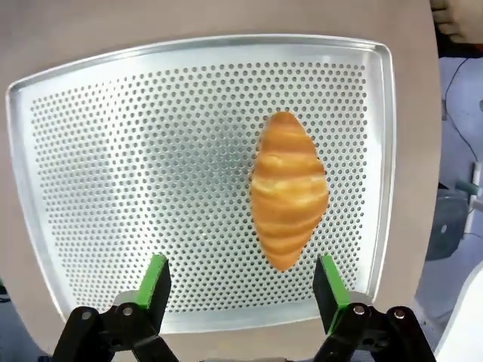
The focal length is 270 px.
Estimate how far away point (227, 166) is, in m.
0.25
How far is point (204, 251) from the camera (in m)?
0.27
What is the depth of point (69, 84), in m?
0.22
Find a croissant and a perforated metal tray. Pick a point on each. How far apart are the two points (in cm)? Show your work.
Croissant: at (288, 189), depth: about 21.4 cm
Perforated metal tray: at (114, 151), depth: about 24.0 cm
Difference across the image: about 16.3 cm
Depth difference = 24.0 - 21.4 = 2.6 cm
Distance = sqrt(difference across the image^2 + depth difference^2) = sqrt(16.3^2 + 2.6^2) = 16.5 cm
